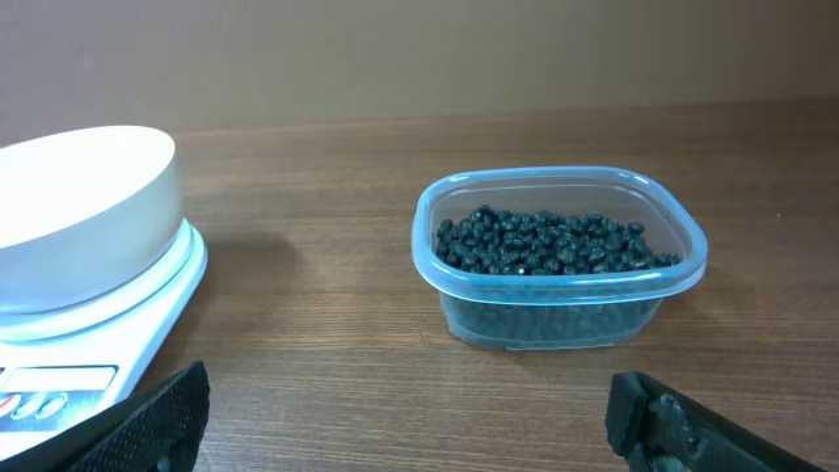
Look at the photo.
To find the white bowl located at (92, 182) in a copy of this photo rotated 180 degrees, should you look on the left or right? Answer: right
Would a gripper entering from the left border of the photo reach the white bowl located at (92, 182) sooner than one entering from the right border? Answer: yes
